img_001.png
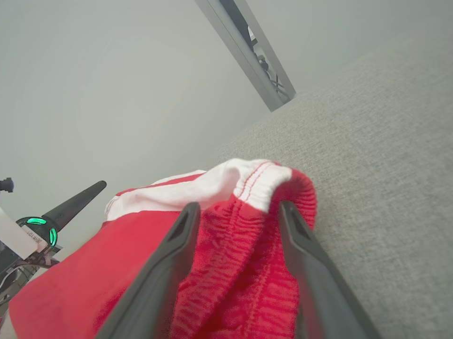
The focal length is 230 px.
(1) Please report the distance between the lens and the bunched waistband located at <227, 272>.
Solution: Estimated at 9.7 centimetres.
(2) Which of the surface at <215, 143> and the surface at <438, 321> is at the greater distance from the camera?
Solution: The surface at <215, 143> is further.
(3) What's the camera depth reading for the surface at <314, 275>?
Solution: It's roughly 6.6 centimetres from the lens.
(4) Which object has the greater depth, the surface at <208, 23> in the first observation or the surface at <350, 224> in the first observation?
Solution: The surface at <208, 23> in the first observation.
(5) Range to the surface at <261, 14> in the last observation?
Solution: About 45.6 centimetres.
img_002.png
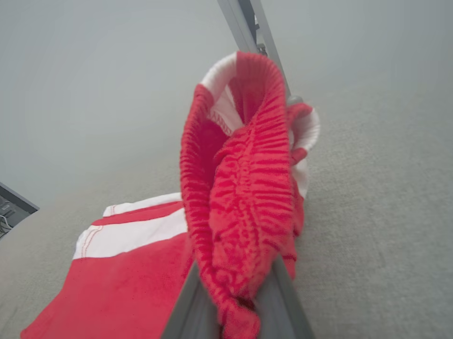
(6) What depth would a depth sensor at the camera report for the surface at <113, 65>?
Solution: Estimated at 57.0 centimetres.
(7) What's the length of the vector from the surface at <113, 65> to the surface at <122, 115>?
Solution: Close to 12.7 centimetres.
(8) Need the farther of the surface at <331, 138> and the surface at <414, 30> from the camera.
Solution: The more distant is the surface at <414, 30>.
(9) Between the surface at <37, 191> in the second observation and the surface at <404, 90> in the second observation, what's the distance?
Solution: It comes to 112.0 centimetres.
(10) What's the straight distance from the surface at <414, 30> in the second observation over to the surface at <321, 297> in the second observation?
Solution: Close to 58.7 centimetres.
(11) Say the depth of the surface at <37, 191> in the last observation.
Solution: Somewhere near 88.8 centimetres.
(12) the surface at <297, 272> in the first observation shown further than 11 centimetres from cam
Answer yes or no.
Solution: no
